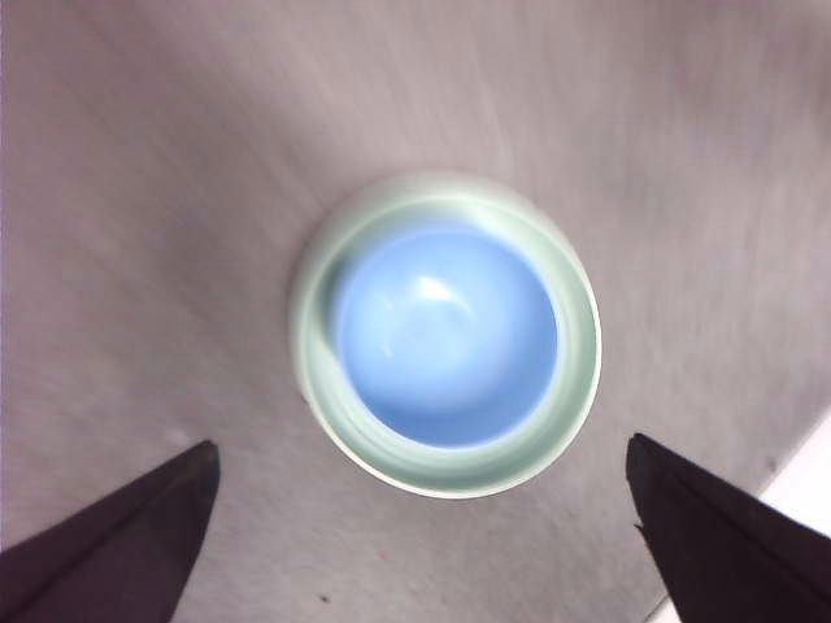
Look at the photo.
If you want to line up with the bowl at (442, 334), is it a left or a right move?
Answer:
Should be right.
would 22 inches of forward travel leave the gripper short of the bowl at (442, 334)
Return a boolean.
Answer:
false
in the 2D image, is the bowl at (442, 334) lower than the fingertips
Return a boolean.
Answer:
False.
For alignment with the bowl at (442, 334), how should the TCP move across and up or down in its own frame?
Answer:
It's 0.4 inches right and 3.2 inches down in the gripper's frame.
